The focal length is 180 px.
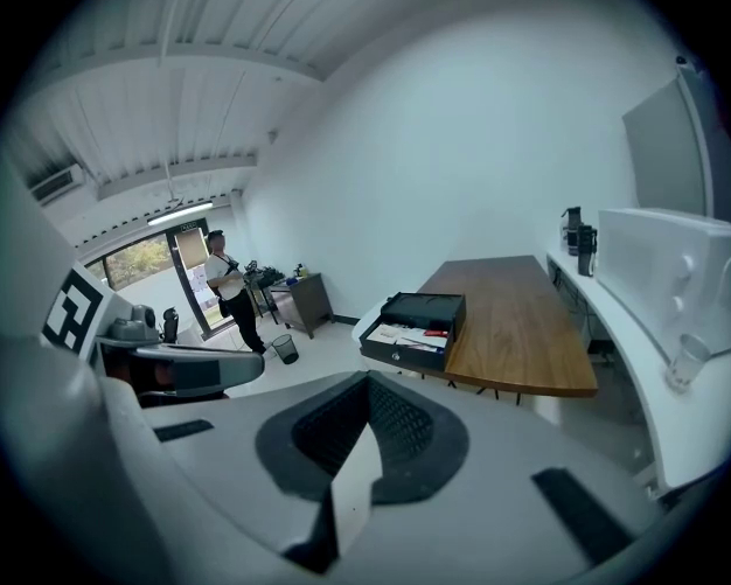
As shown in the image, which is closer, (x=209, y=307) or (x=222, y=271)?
(x=222, y=271)

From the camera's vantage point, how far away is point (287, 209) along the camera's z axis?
2127mm

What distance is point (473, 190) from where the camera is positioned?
0.885m

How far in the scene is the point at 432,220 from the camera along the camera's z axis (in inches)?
44.56

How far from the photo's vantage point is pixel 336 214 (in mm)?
1645

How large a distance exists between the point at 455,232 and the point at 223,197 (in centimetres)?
448.5

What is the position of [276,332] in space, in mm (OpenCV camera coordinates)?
(-1419, 634, 2616)

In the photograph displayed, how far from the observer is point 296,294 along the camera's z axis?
2015 millimetres

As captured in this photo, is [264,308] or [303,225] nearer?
[303,225]

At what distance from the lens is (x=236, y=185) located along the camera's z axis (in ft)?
9.119

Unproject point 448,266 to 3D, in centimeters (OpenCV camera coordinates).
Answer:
(52.6, -16.1, 104.5)

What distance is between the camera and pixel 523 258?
79.9cm

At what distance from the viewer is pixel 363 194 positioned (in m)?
1.377

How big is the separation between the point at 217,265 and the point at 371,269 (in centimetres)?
168.3

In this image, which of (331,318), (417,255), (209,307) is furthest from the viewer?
(209,307)

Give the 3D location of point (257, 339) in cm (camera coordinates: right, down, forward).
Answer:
(-135.8, 59.1, 199.9)

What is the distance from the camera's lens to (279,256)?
275.6 centimetres

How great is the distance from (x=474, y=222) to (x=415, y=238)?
0.441m

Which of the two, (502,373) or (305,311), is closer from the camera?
(502,373)

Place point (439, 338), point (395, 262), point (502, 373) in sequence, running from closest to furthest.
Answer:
1. point (502, 373)
2. point (439, 338)
3. point (395, 262)

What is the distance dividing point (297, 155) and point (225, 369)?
2.322m

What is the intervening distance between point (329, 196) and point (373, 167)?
57.0 cm

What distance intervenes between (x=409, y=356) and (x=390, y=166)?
131.4 cm
